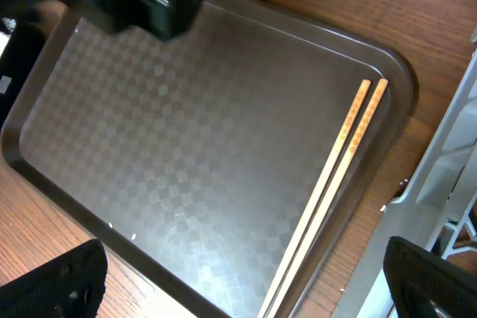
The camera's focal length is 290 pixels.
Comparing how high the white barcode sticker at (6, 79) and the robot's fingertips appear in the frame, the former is higher.
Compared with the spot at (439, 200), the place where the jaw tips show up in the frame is lower.
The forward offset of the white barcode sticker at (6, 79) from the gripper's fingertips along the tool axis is 29.3 centimeters.
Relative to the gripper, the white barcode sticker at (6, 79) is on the left.
